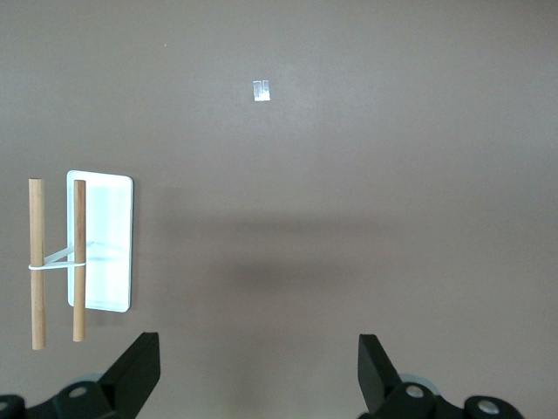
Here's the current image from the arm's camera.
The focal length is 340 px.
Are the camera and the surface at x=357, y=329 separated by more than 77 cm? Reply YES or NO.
NO
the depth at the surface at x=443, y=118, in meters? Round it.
approximately 0.53 m
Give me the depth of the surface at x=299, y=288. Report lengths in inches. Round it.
approximately 23 in
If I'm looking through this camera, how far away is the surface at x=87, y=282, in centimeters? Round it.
approximately 58 cm
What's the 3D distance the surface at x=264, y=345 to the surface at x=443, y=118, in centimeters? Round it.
approximately 48 cm
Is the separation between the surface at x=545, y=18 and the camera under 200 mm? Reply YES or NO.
NO
